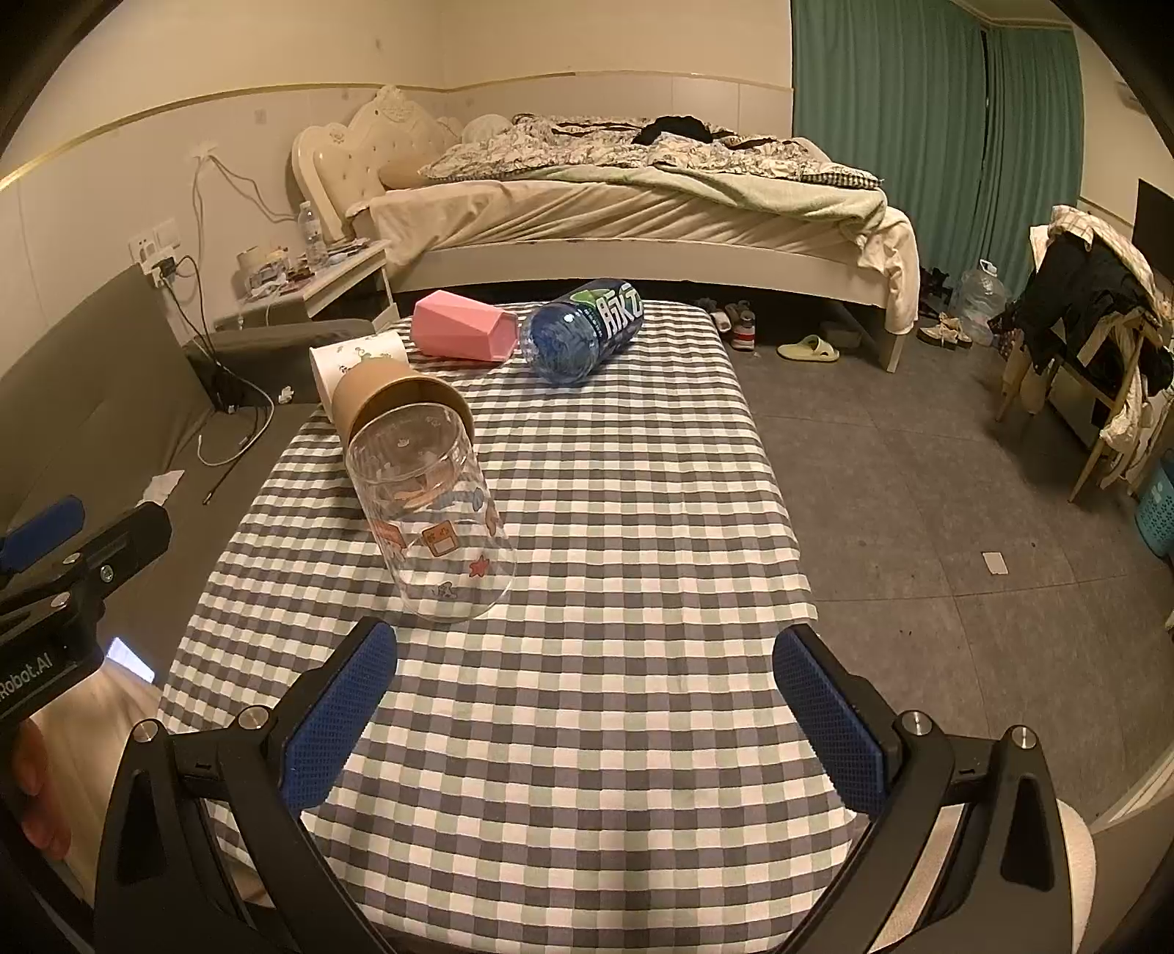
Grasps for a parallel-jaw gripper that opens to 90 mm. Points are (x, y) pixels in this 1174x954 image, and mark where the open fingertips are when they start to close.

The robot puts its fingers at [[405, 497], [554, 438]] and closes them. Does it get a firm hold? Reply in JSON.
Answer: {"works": false, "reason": "finger_hits_object"}

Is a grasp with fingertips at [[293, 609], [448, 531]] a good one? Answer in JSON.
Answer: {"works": false, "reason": "slips"}

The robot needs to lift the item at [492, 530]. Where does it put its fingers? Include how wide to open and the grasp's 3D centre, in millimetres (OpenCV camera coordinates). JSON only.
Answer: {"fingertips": [[349, 531], [501, 466]], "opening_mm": 81, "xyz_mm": [-76, 2, 205]}

